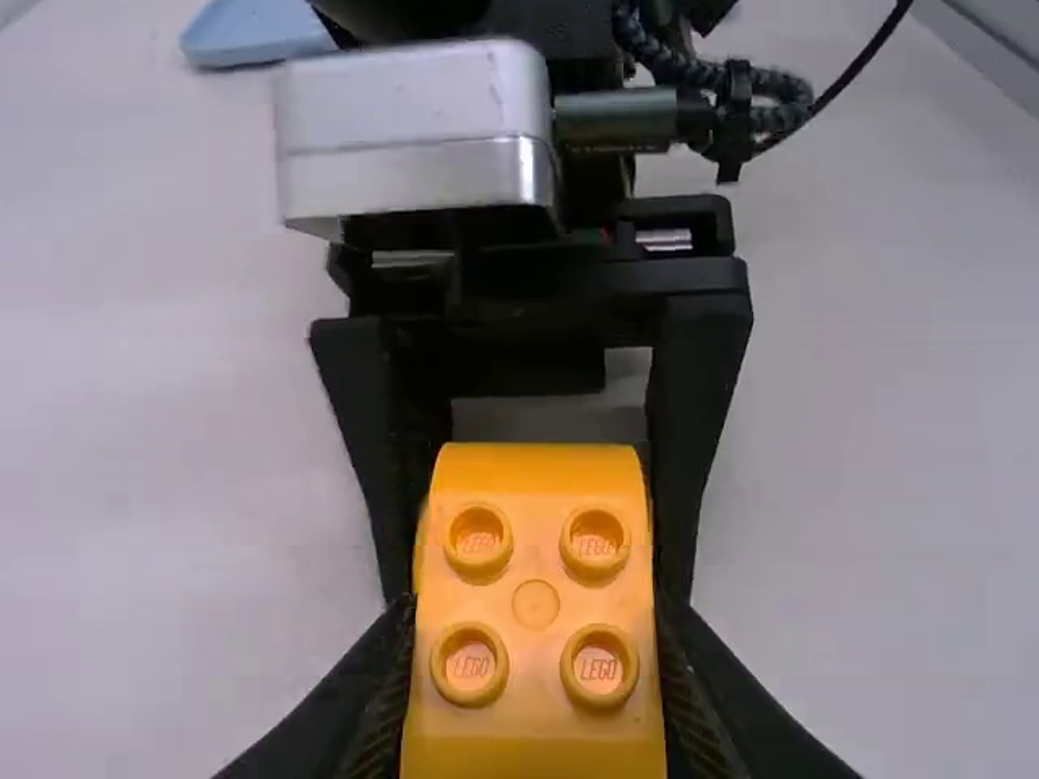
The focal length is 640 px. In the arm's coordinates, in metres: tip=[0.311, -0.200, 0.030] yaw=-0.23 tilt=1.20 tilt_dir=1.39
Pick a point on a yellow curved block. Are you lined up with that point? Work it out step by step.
Yellow curved block: pixel (536, 601)
Where the gripper would land if it went straight down: (536, 625)
Offset right in the picture: about 0.001 m
Offset up in the picture: about -0.002 m
Picture right, in the arm's axes = (cos(yaw), sin(yaw)) = (cos(-0.23), sin(-0.23)) = (0.974, -0.228)
Picture up, in the arm's axes = (-sin(yaw), cos(yaw)) = (0.228, 0.974)
Move = offset right * picture right + offset up * picture up = 0.001 * (0.974, -0.228) + (-0.002) * (0.228, 0.974) = (0.001, -0.002) m
Target = tip + move = (0.311, -0.200) + (0.001, -0.002) = (0.312, -0.202) m
Distance to move = sqrt(0.001^2 + (-0.002)^2) = 0.002 m
Lined up (within 0.02 m)? 0.002 < 0.02, so yes
